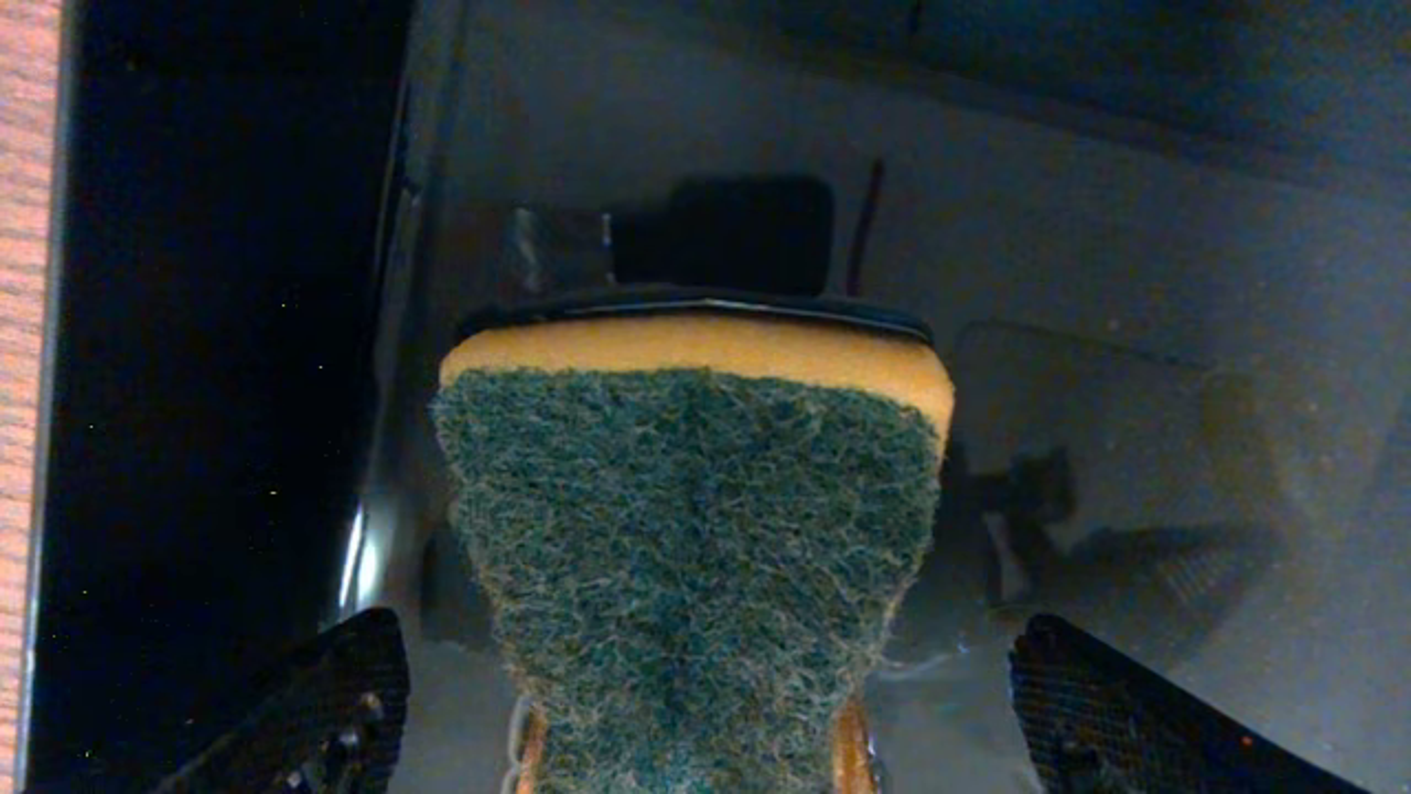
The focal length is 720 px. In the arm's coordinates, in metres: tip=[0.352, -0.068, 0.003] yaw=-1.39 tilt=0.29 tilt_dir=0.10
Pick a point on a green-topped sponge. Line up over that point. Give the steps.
Green-topped sponge: pixel (695, 530)
Going straight down, the gripper lands at: (700, 652)
Gap right in the picture ≈ -0.001 m
Gap up in the picture ≈ 0.023 m
Picture right, in the arm's axes = (cos(yaw), sin(yaw)) = (cos(-1.39), sin(-1.39)) = (0.180, -0.984)
Picture up, in the arm's axes = (-sin(yaw), cos(yaw)) = (0.984, 0.180)
Move = gap right × picture right + gap up × picture up = -0.001 × (0.180, -0.984) + 0.023 × (0.984, 0.180) = (0.022, 0.005) m
Goal = tip + move = (0.352, -0.068) + (0.022, 0.005) = (0.374, -0.063) m
Distance to move = √(0.022² + 0.005²) = 0.023 m
Already lined up (within 0.02 m)? 0.023 ≥ 0.02, so no
